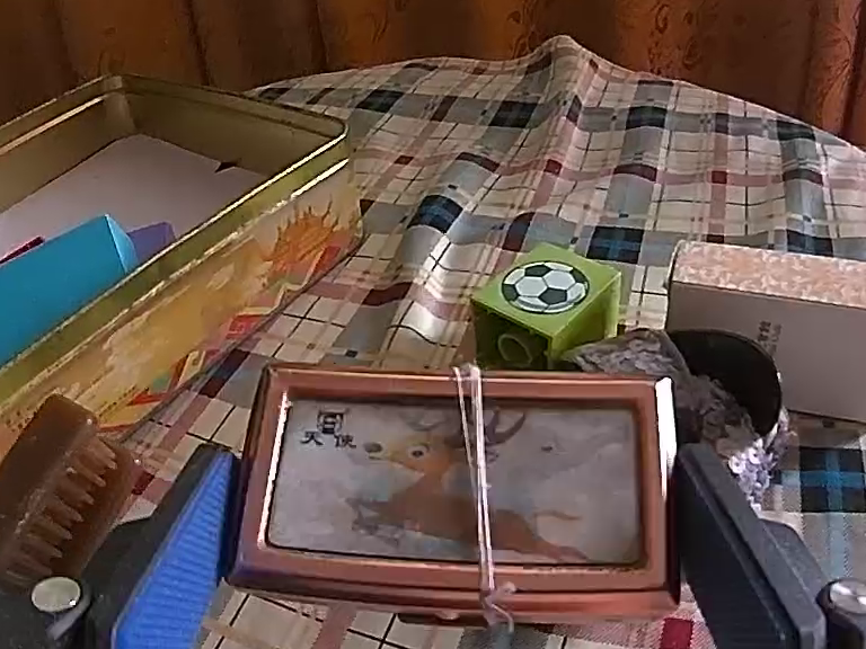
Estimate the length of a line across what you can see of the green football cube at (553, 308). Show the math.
Real size ≈ 4.6 cm
Edges: (473, 308), (619, 308)
Size in pixels = 619 − 473 = 146 px
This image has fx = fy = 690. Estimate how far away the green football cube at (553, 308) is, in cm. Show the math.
Distance = focal length × real size ÷ size in pixels = 690 × 4.6 ÷ 146 = 21.7 cm
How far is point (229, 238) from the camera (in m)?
0.23
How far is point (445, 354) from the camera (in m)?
0.23
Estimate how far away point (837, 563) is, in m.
0.15
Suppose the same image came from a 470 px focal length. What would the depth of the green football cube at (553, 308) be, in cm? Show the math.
Distance = focal length × real size ÷ size in pixels = 470 × 4.6 ÷ 146 = 14.8 cm
